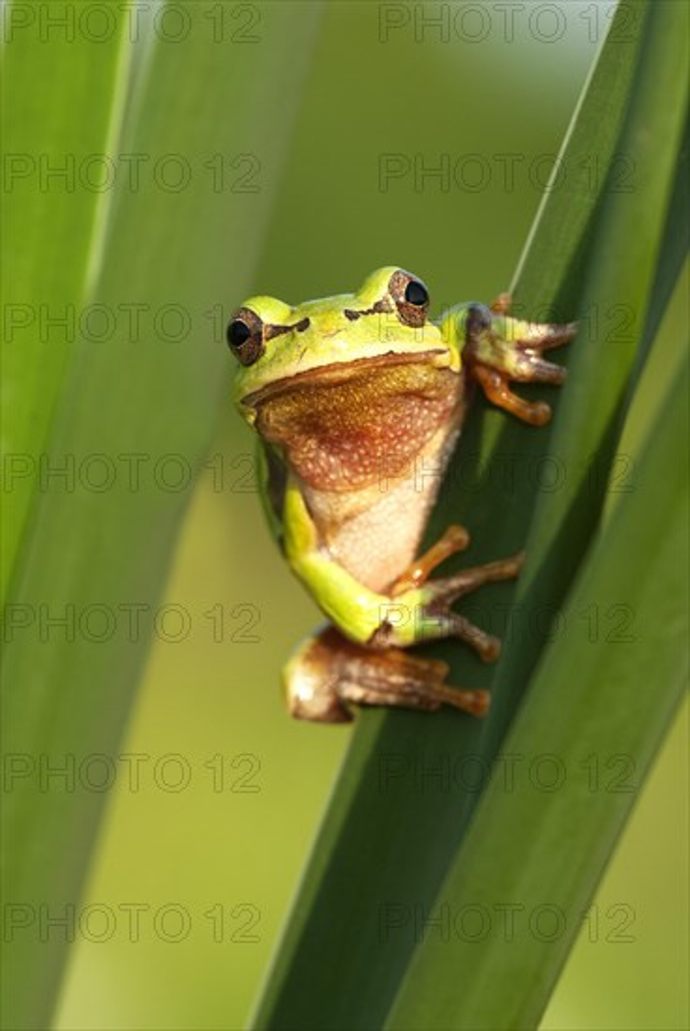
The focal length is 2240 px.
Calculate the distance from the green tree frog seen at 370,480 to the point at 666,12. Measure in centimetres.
My estimate is 7.2 centimetres.
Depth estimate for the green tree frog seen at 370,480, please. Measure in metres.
Its depth is about 0.196 metres.
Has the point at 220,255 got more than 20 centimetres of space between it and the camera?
Nope.
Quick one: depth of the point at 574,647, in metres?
The point at 574,647 sits about 0.111 metres away.
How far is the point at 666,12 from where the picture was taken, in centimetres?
13.1 centimetres from the camera.
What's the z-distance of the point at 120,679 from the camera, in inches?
It's roughly 5.1 inches from the lens.
